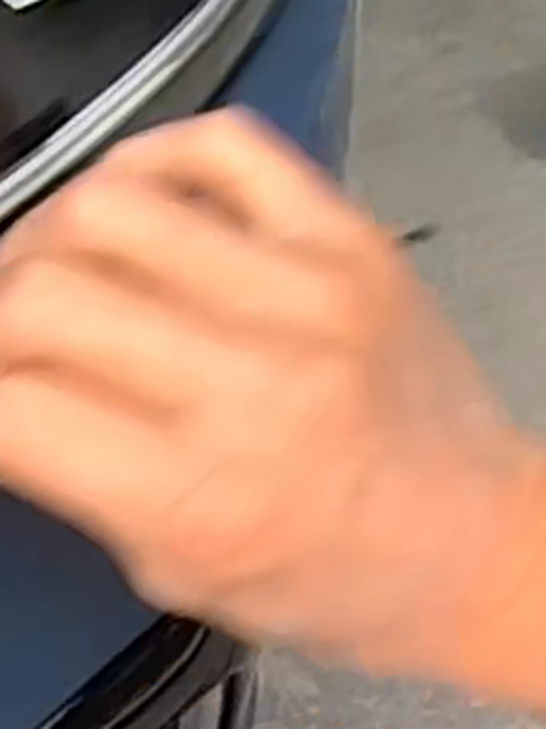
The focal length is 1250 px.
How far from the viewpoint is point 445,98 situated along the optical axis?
57.54 inches

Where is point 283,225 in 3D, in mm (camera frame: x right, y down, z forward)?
(2, -26, 241)

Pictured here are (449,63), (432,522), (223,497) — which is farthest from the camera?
(449,63)

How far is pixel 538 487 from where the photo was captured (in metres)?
0.258

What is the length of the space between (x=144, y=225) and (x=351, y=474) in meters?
0.058

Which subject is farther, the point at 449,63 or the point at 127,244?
the point at 449,63

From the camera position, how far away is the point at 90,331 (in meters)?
0.220

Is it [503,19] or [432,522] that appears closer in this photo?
[432,522]

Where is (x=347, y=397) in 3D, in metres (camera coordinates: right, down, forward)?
(0.013, 0.006, 0.223)

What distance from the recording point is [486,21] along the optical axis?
5.194ft

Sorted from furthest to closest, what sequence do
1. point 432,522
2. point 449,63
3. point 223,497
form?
point 449,63, point 432,522, point 223,497

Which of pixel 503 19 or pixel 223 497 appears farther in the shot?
pixel 503 19

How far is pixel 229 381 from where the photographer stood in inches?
8.53

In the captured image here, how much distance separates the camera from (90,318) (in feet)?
0.721

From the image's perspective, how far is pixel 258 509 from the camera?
214mm

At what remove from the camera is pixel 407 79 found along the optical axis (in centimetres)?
148.2

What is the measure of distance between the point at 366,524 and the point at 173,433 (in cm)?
3.9

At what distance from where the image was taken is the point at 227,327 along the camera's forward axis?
0.219m

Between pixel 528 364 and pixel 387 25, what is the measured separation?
568 millimetres

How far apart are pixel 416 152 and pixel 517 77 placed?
0.188 m

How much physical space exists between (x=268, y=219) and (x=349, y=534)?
0.204 ft

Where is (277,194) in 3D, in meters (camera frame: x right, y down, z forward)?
(0.001, -0.032, 0.243)

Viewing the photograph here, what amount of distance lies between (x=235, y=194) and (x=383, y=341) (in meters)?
0.040
